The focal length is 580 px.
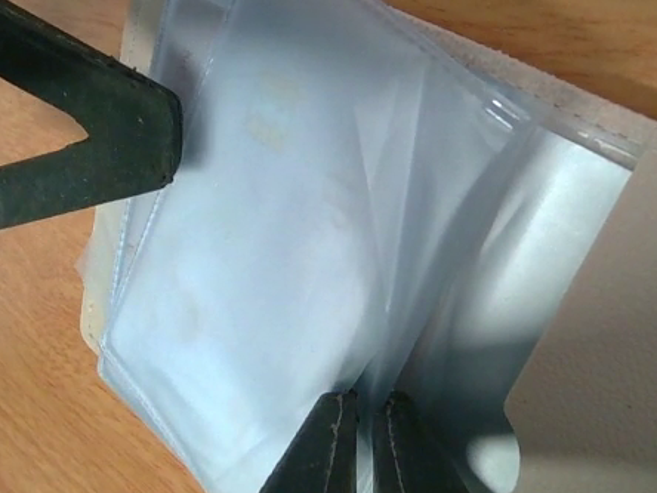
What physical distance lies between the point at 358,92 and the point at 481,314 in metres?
0.037

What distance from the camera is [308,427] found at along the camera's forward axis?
80 mm

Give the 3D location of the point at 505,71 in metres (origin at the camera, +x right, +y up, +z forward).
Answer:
(0.023, 0.023, 0.075)

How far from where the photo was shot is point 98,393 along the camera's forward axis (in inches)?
6.53

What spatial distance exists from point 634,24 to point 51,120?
14.4 cm

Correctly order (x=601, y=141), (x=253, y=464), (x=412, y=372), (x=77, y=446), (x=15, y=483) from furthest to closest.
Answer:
(x=15, y=483) → (x=77, y=446) → (x=253, y=464) → (x=412, y=372) → (x=601, y=141)

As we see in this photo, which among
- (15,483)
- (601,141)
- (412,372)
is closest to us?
(601,141)

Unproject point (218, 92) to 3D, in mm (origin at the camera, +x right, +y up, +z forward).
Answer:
(-20, 28, 105)

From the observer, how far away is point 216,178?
108 millimetres

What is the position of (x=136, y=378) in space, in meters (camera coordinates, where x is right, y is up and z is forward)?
(-0.045, -0.031, 0.141)

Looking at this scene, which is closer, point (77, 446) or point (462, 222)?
point (462, 222)

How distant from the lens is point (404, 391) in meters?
0.090

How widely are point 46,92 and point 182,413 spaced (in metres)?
0.071

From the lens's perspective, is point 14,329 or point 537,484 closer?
point 537,484

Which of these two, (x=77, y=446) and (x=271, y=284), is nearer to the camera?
(x=271, y=284)

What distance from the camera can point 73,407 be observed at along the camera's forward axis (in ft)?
0.582

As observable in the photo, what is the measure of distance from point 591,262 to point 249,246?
59 mm

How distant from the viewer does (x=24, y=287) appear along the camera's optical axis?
0.606 feet

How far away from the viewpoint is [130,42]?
0.129 metres

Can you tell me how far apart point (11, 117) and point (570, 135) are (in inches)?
6.36

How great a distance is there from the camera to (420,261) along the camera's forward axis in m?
0.084

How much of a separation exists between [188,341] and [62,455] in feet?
0.314

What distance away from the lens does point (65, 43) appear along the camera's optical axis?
0.095 meters
